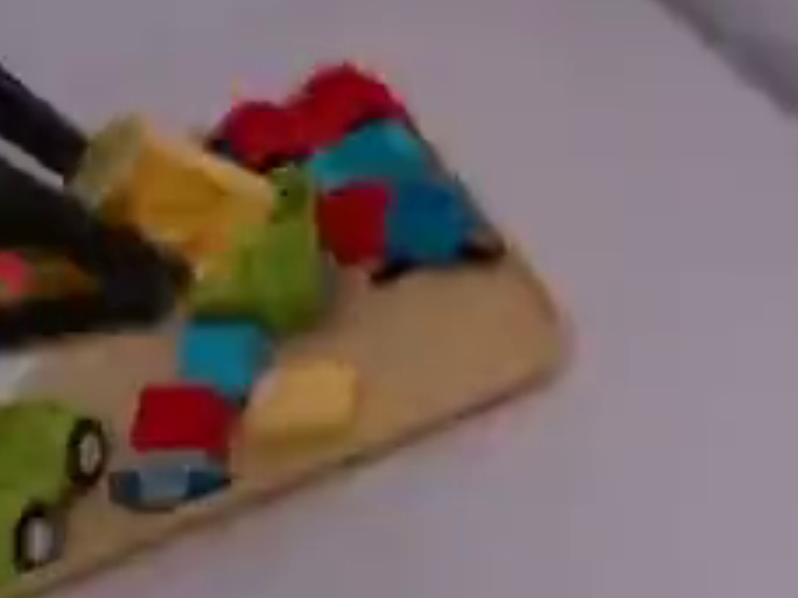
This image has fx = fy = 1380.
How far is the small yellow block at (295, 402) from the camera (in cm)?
56.8
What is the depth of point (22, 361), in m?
0.651
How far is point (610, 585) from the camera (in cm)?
48.0
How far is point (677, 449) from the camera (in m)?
0.518
